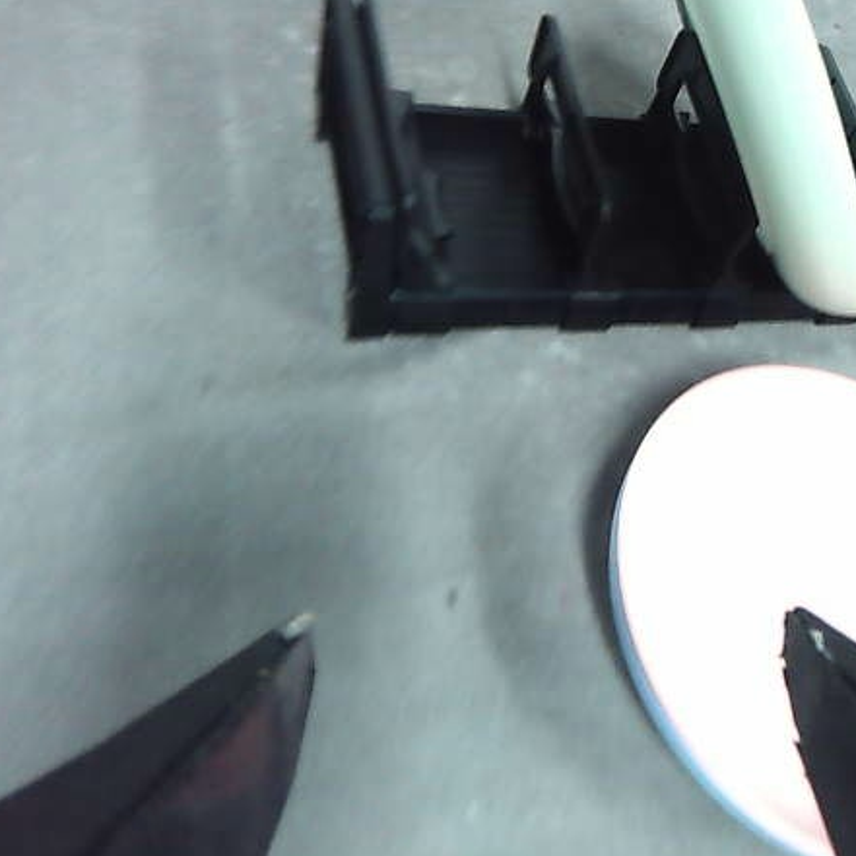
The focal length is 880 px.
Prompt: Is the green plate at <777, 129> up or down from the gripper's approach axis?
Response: Up.

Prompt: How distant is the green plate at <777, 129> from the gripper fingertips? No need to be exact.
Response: 22 centimetres.

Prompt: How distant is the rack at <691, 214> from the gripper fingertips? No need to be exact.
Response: 32 centimetres.

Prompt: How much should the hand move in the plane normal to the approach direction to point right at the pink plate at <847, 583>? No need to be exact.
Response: Right by 13 centimetres; down by 12 centimetres.

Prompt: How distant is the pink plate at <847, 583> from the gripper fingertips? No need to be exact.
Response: 29 centimetres.

